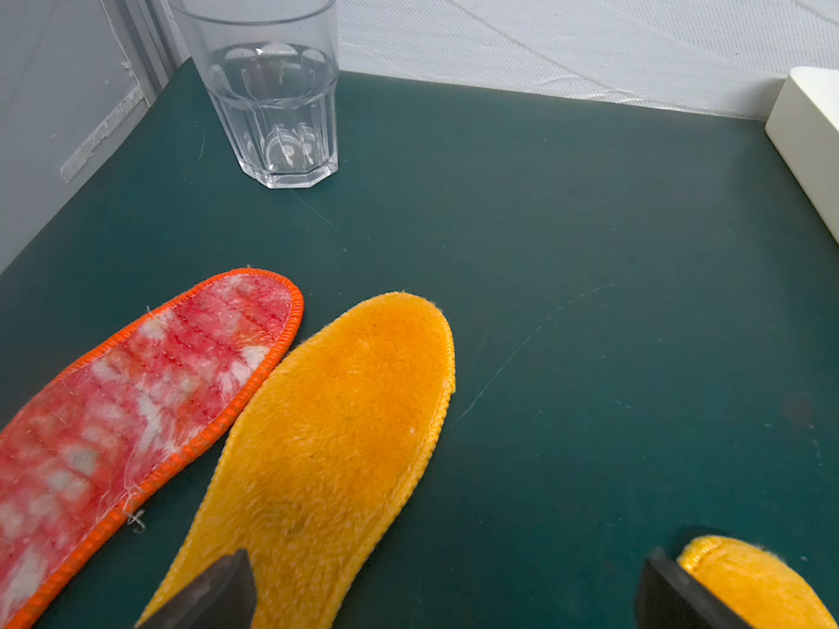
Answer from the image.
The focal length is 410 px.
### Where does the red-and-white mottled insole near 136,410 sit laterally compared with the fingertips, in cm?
12.6 cm to the left.

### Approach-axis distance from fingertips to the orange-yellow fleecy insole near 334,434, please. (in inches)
2.7 in.

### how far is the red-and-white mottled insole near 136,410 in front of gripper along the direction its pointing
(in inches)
2.9 in.

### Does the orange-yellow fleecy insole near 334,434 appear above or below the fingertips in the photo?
Above.

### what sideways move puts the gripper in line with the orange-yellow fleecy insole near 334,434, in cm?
4.6 cm to the left.

